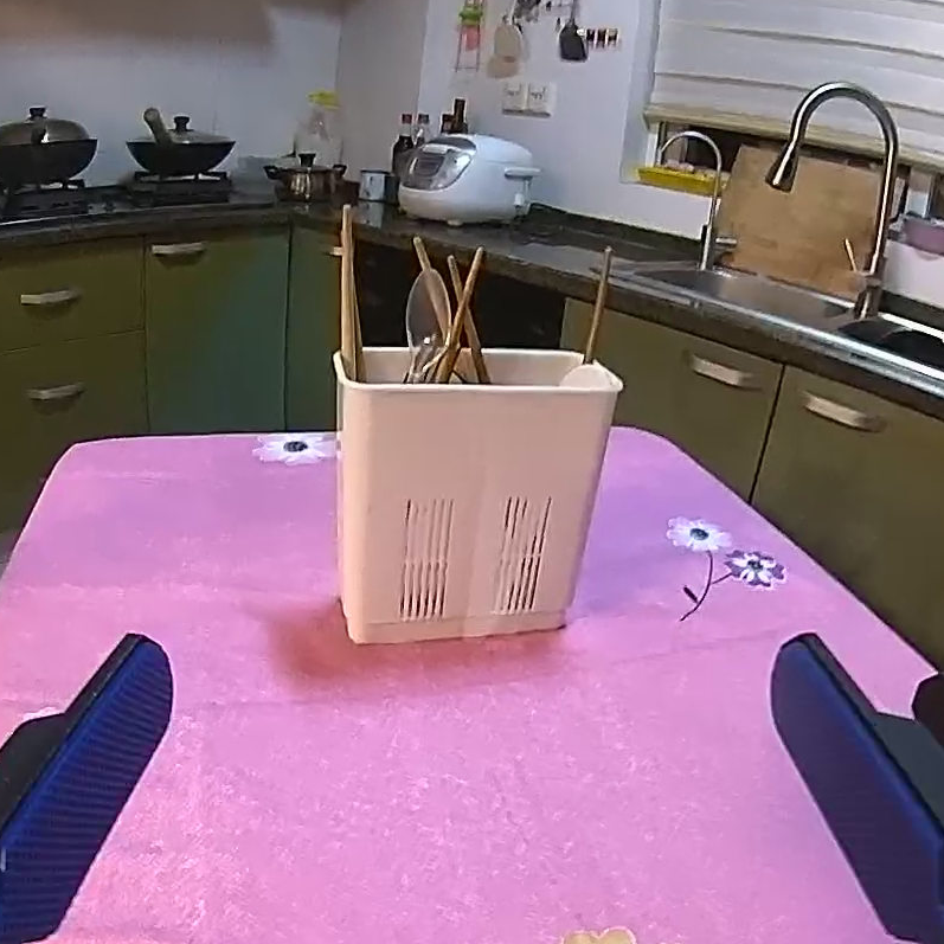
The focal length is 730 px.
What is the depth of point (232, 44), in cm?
197.2
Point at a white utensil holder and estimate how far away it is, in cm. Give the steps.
Pixel: (475, 495)
Edges: (339, 495), (595, 495)
Span in pixels = 595 - 339 = 256 px
Real span ~ 13.7 cm
Depth = focal length * real span / span in pixels = 730 * 13.7 / 256 = 39.1 cm
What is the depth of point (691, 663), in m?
0.413
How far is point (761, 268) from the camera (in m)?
1.426
